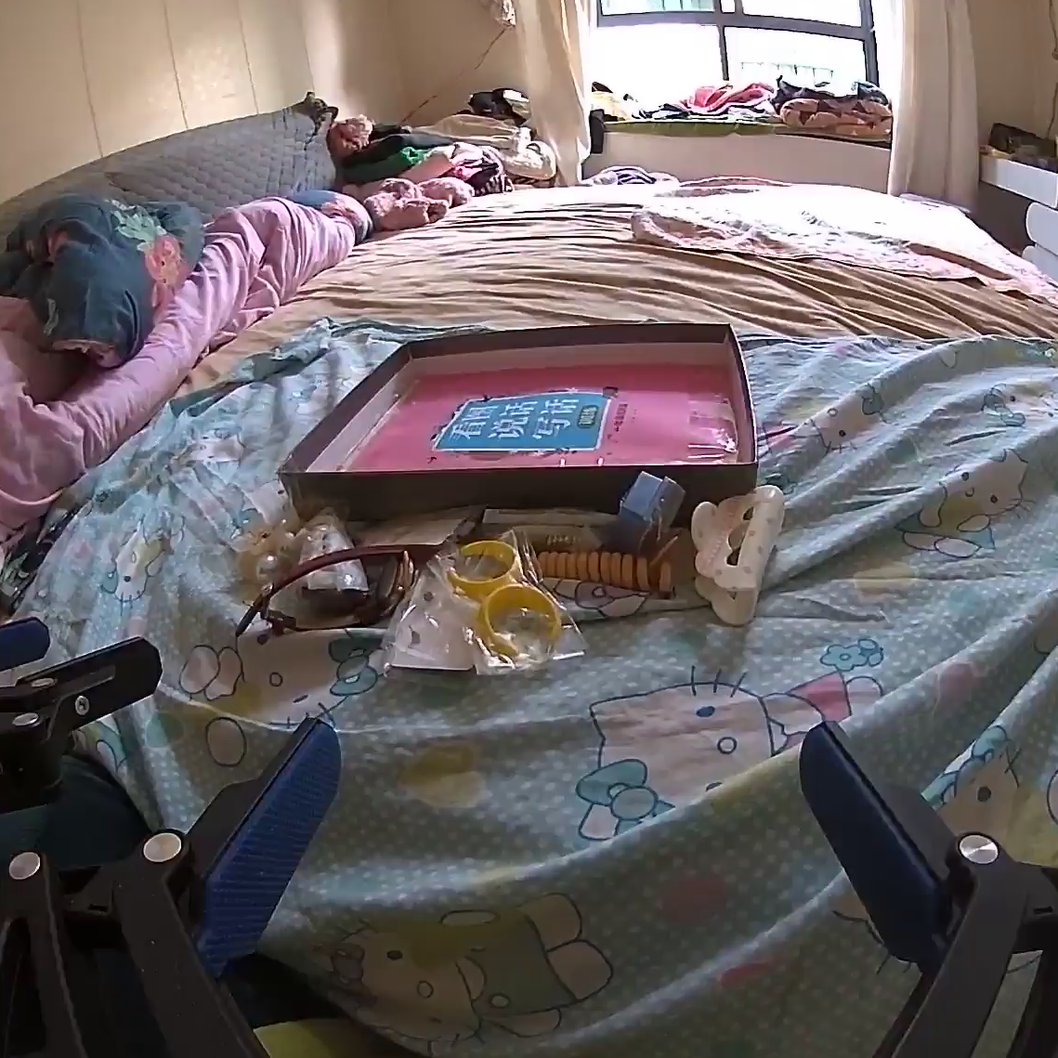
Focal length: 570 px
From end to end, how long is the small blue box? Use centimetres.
4.1 cm.
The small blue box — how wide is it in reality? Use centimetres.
About 2.8 cm.
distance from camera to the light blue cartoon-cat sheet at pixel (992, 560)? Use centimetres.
Around 25.4 cm.
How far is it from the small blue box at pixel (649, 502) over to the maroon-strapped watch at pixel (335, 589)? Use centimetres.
They're about 16.8 cm apart.
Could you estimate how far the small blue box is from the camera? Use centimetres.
I'd say 27.3 cm.
